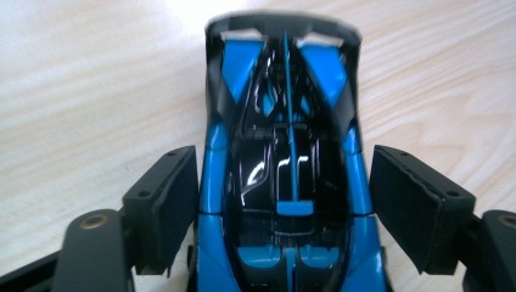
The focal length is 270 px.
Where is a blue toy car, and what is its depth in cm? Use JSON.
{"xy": [287, 240], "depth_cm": 8.0}
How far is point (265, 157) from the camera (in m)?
0.088
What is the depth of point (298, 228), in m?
0.081
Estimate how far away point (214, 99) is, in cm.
9.4
